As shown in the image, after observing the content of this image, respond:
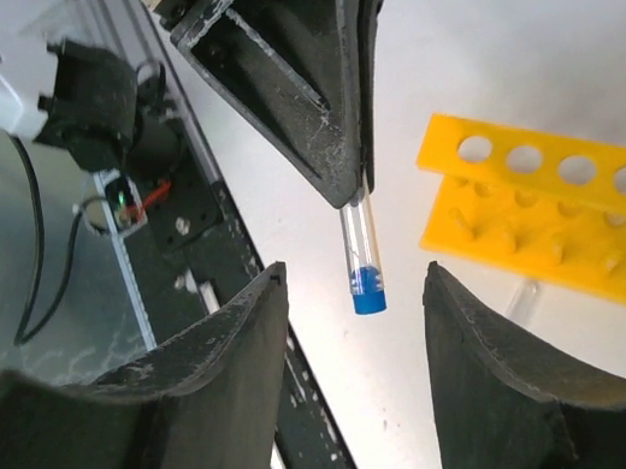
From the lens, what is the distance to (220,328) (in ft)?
0.324

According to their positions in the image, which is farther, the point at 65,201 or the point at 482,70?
the point at 65,201

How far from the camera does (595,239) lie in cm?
34.7

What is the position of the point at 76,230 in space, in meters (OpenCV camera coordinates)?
(-0.245, -0.005, 0.565)

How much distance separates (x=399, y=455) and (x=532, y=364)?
336 mm

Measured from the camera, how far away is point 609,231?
345 mm

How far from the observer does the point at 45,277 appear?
0.565 meters

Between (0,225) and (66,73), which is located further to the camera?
(0,225)

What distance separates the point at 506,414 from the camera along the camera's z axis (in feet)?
0.215

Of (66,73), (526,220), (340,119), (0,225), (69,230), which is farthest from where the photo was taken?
(0,225)

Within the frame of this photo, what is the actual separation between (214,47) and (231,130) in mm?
335

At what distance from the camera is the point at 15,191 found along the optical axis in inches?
24.55

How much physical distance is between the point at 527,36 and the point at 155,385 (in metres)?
0.444

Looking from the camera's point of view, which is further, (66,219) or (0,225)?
(0,225)

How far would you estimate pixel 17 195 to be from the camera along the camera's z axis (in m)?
0.620

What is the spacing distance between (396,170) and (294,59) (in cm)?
26.2

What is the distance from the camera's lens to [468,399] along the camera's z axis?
3.46 inches

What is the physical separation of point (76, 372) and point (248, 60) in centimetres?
42.8

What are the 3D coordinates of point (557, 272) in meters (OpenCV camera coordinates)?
(0.173, 0.027, 0.352)

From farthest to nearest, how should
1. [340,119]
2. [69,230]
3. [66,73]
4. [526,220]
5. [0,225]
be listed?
[0,225], [69,230], [66,73], [526,220], [340,119]

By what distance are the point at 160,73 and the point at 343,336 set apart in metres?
0.325

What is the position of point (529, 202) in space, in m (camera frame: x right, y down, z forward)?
(0.161, -0.024, 0.372)

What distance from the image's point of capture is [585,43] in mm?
397
